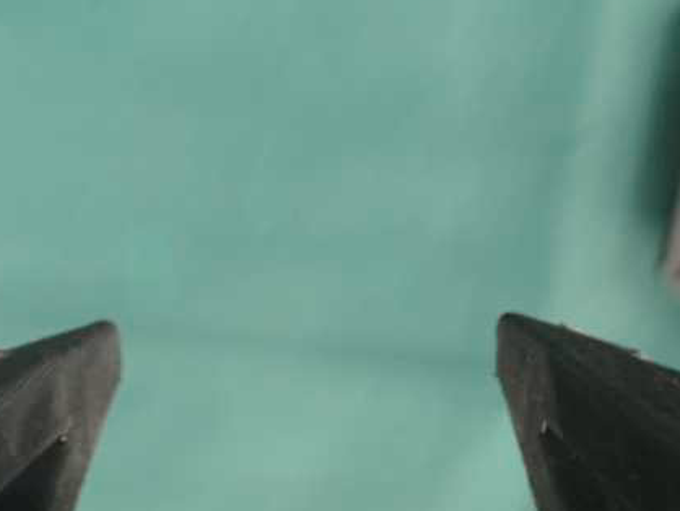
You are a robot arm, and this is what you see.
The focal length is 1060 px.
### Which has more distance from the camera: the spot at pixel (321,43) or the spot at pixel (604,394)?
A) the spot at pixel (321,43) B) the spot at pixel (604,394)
A

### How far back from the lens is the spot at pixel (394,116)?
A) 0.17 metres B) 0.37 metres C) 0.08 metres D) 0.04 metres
B

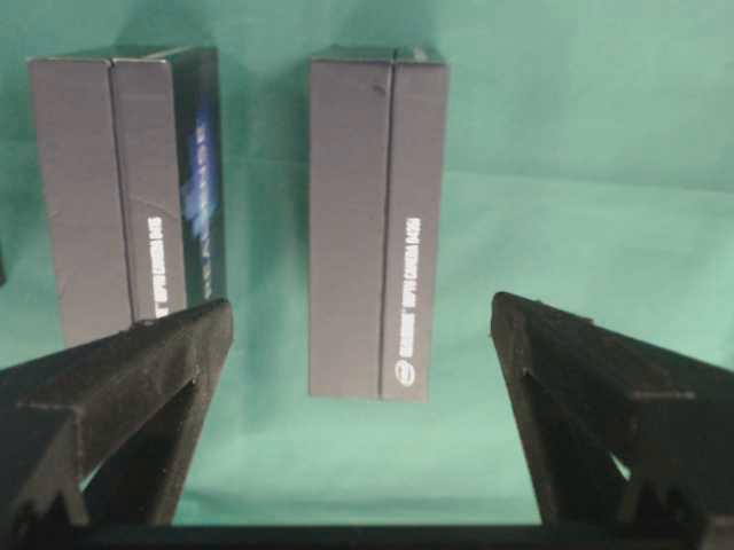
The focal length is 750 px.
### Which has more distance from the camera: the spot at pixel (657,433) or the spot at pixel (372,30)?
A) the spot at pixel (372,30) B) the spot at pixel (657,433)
A

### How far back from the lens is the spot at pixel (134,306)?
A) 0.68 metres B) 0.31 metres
B

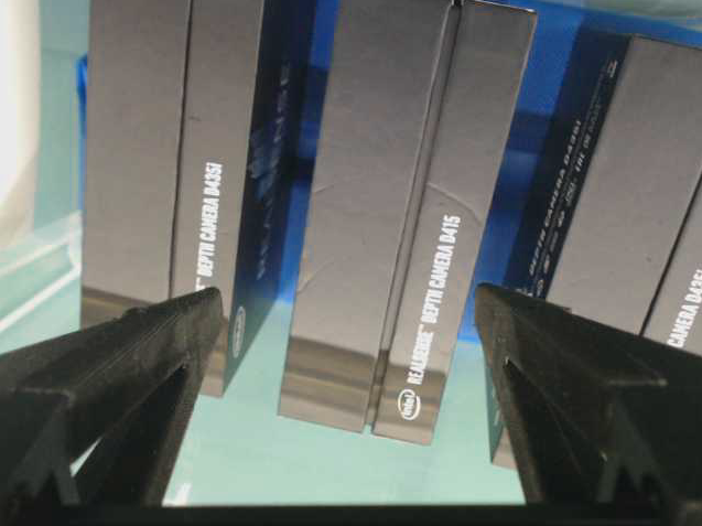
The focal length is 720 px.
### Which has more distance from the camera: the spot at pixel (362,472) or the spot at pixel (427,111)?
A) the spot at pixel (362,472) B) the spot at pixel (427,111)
A

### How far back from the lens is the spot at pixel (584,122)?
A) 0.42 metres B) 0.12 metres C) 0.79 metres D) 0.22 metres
D

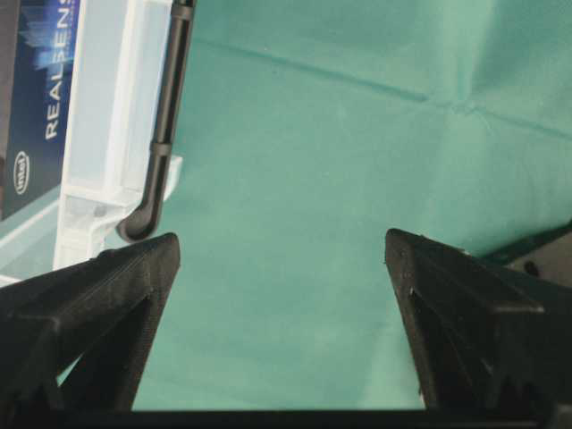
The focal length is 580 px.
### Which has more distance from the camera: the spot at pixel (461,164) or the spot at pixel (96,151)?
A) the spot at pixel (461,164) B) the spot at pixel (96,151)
A

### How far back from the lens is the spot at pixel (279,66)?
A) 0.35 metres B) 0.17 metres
A

